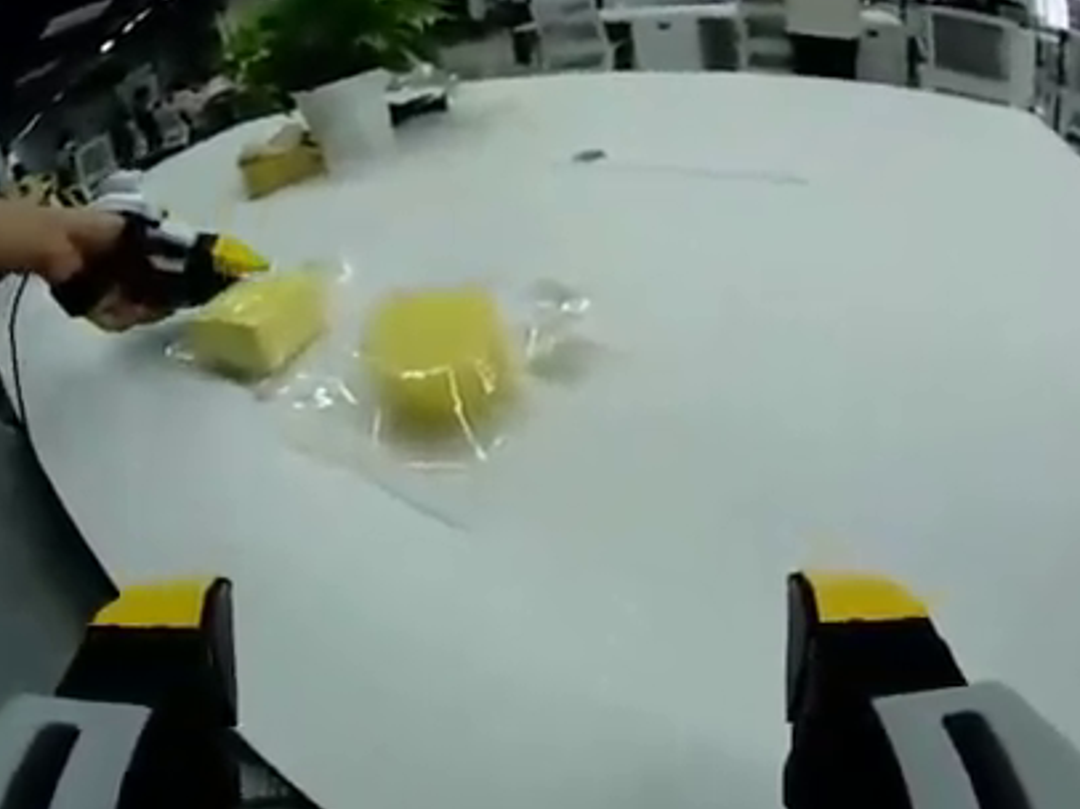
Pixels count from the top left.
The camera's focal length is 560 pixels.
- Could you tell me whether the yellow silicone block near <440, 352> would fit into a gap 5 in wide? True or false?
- true
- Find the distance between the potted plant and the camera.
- about 28.8 in
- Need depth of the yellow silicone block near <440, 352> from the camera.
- about 11.0 in
